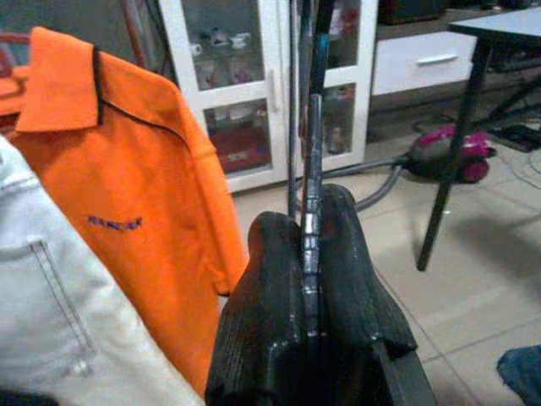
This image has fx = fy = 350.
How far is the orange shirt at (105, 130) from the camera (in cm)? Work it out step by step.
Real size ≈ 31.4 cm
Endpoints: (33, 30), (223, 293)
Size in the image = sqrt((223 - 33)^2 + (293 - 30)^2) = 324 px
Distance = focal length * real size / size in the image = 350 * 31.4 / 324 = 33.9 cm
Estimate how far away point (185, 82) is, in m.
1.042
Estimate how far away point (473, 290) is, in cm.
93.6
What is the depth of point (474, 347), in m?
0.826
